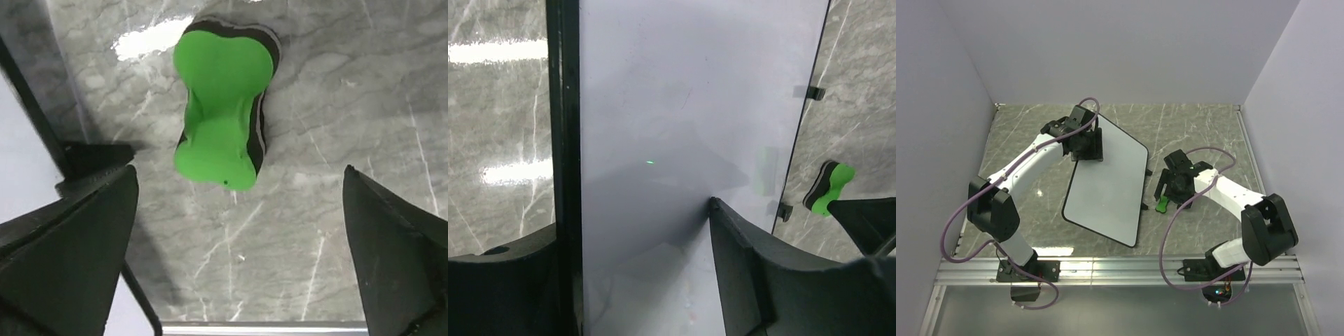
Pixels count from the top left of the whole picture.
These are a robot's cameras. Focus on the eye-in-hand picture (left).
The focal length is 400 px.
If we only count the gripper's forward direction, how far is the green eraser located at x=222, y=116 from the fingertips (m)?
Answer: 0.022
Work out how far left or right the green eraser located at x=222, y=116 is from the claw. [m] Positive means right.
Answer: -0.007
